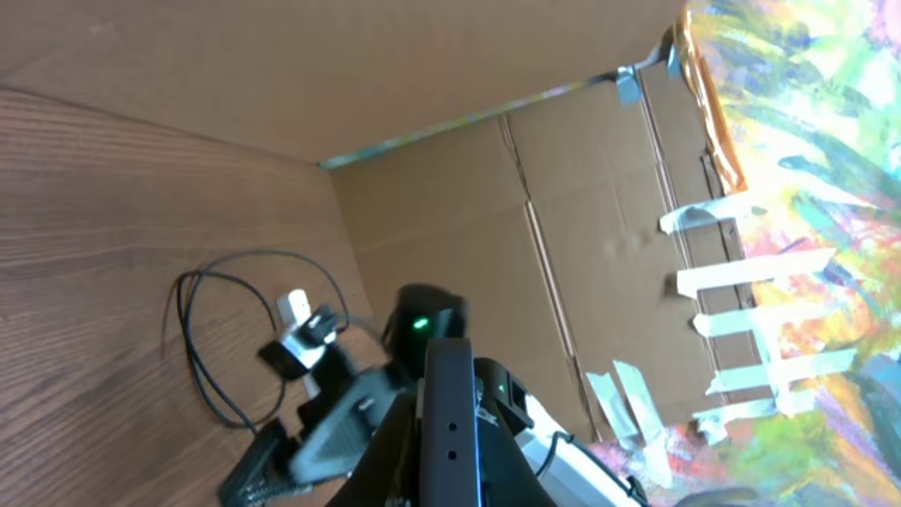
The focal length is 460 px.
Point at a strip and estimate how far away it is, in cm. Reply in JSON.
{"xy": [770, 266], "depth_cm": 99.9}
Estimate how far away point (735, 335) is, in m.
1.020
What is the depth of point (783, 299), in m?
1.002
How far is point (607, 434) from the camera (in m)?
1.074
